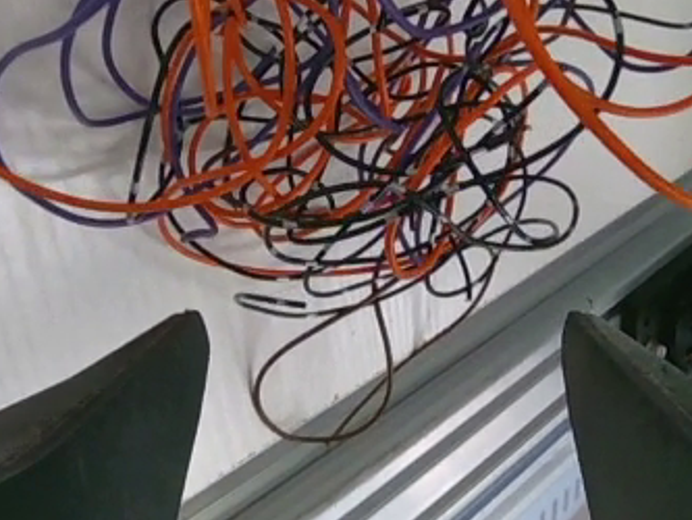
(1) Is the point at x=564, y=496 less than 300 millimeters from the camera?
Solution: no
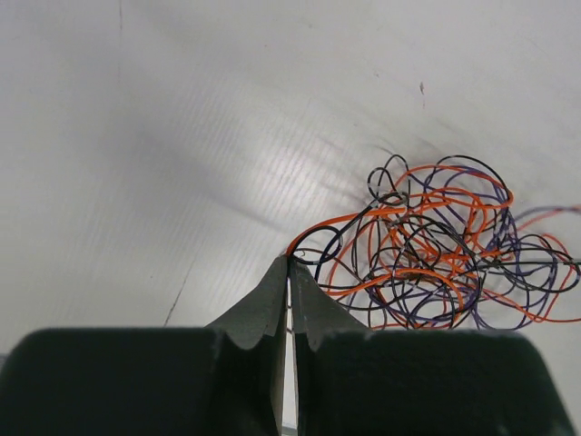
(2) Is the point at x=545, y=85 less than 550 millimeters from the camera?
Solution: yes
